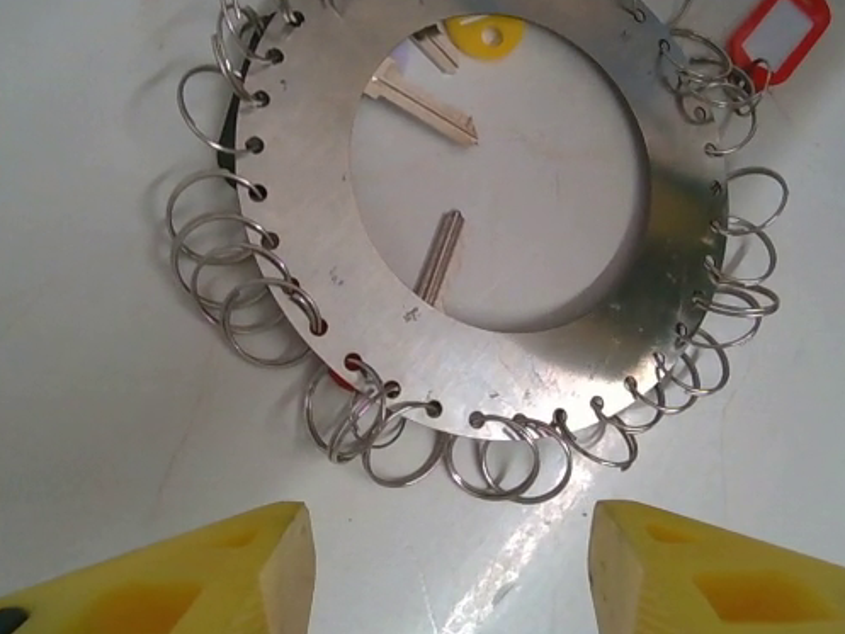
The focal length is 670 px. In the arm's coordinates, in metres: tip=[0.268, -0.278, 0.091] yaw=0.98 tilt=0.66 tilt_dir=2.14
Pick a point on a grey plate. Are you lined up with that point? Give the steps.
Grey plate: pixel (476, 371)
Spot straight below the gripper: (362, 472)
Gap right in the image ≈ 0.029 m
Gap up in the image ≈ 0.024 m
Image right, in the arm's axes = (cos(yaw), sin(yaw)) = (cos(0.98), sin(0.98)) = (0.557, 0.830)
Image up, in the arm's axes = (-sin(yaw), cos(yaw)) = (-0.830, 0.557)
Move = gap right × image right + gap up × image up = 0.029 × (0.557, 0.830) + 0.024 × (-0.830, 0.557) = (-0.004, 0.037) m
New position = tip + move = (0.268, -0.278) + (-0.004, 0.037) = (0.264, -0.241) m
Distance to move = √((-0.004)² + 0.037²) = 0.037 m
Lined up (within 0.02 m)? 0.037 ≥ 0.02, so no
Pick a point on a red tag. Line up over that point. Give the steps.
Red tag: pixel (782, 31)
Spot straight below the gripper: (362, 472)
Gap right in the image ≈ 0.135 m
Gap up in the image ≈ 0.134 m
Image right, in the arm's axes = (cos(yaw), sin(yaw)) = (cos(0.98), sin(0.98)) = (0.557, 0.830)
Image up, in the arm's axes = (-sin(yaw), cos(yaw)) = (-0.830, 0.557)
Move = gap right × image right + gap up × image up = 0.135 × (0.557, 0.830) + 0.134 × (-0.830, 0.557) = (-0.036, 0.187) m
New position = tip + move = (0.268, -0.278) + (-0.036, 0.187) = (0.232, -0.091) m
Distance to move = √((-0.036)² + 0.187²) = 0.190 m
Lined up before the move (within 0.02 m)? 0.190 ≥ 0.02, so no
